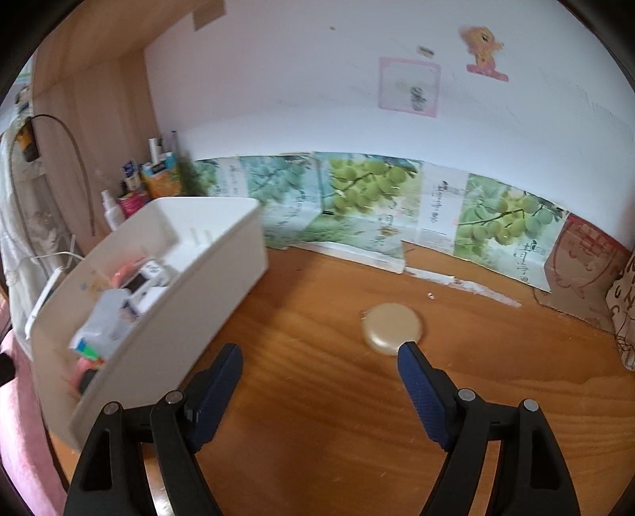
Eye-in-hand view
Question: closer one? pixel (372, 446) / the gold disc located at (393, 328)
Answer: Pixel (372, 446).

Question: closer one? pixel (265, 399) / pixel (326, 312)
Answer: Pixel (265, 399).

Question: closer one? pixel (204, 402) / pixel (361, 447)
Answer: Pixel (204, 402).

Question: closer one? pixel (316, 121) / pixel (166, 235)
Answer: Pixel (316, 121).

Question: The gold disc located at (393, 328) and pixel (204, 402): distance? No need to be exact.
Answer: Around 172 millimetres.

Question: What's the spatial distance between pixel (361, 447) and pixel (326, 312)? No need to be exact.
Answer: Around 135 millimetres.

